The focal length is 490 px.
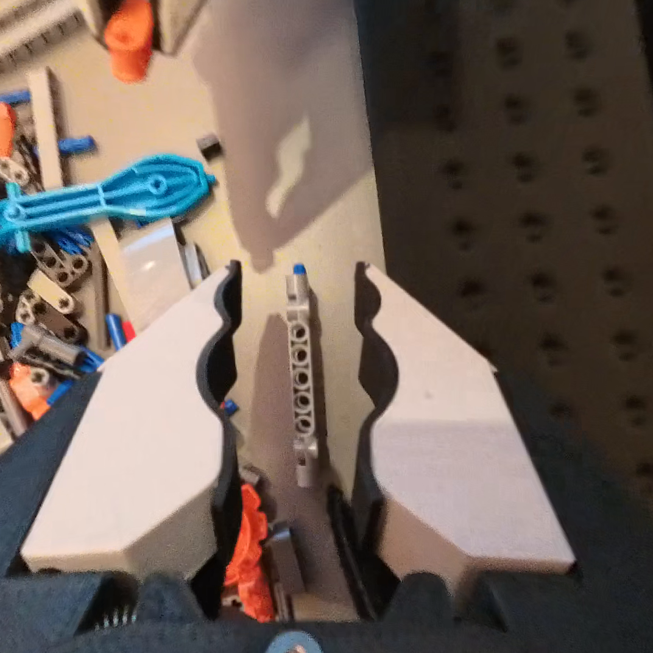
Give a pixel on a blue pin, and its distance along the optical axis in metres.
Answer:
(300,270), 0.176 metres

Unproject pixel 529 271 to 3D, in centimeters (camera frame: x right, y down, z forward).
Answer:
(6.8, -1.9, 17.2)

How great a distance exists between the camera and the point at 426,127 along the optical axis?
17.7cm

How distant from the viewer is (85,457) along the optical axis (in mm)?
74

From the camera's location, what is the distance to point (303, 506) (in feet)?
0.61

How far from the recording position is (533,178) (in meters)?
0.17

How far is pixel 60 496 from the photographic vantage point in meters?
0.07

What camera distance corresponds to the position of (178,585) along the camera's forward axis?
5.8 centimetres

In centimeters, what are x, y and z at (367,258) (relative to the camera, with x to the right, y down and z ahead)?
(1.5, -2.7, 19.4)

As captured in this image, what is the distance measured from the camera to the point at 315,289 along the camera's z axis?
0.19 metres

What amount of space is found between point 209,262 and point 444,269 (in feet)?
0.30

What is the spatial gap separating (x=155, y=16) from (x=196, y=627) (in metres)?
0.11

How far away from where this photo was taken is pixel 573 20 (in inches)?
7.04

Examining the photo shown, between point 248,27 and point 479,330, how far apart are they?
6.14 inches

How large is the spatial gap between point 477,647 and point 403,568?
21mm
